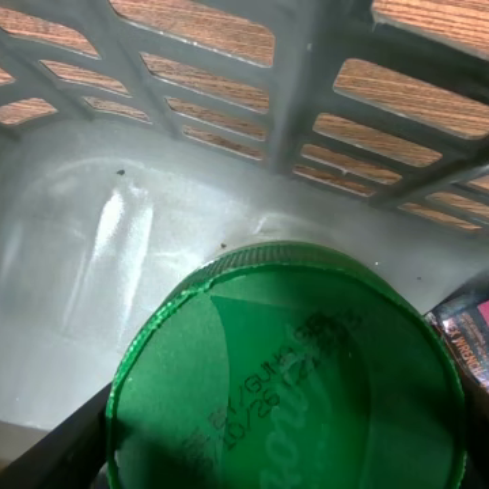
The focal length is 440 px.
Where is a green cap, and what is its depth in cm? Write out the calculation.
Location: (285, 385)
Opposite edges: (121, 365), (451, 365)
Span in pixels = 451 - 121 = 330 px
Physical span ≈ 5.6 cm
Distance from the camera = focal length × physical span / span in pixels = 440 × 5.6 / 330 = 7.5 cm
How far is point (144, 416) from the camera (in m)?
0.074
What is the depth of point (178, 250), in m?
0.162
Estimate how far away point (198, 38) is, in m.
0.070
